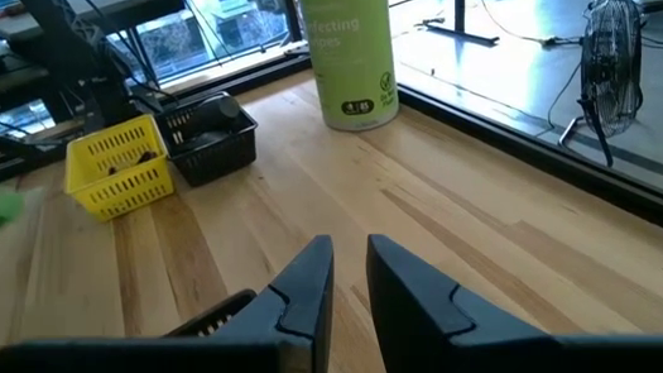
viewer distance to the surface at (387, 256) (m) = 0.090
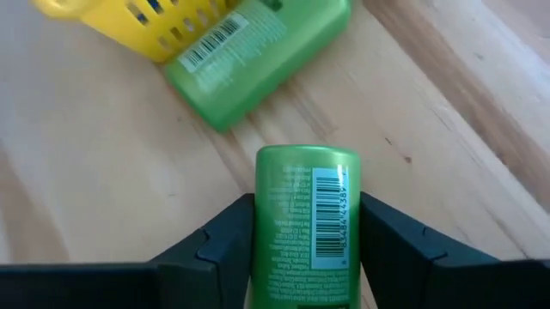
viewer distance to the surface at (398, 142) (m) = 0.120
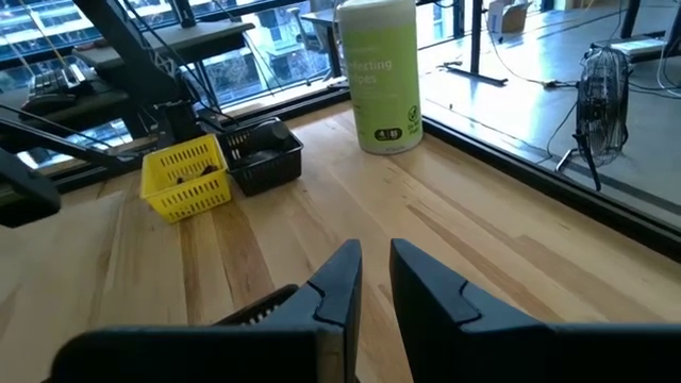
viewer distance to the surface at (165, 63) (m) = 0.582
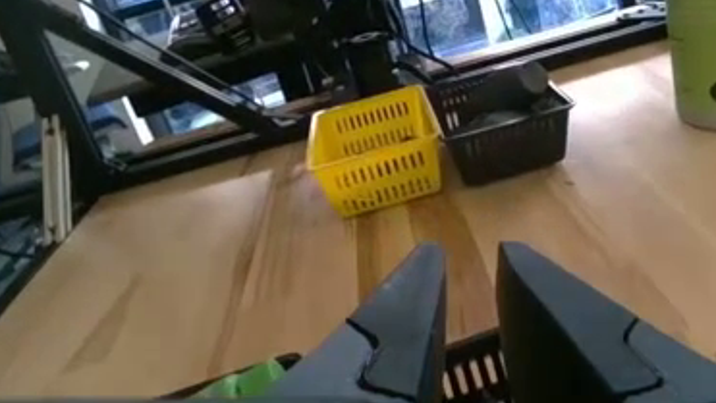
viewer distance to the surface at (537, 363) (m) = 0.082
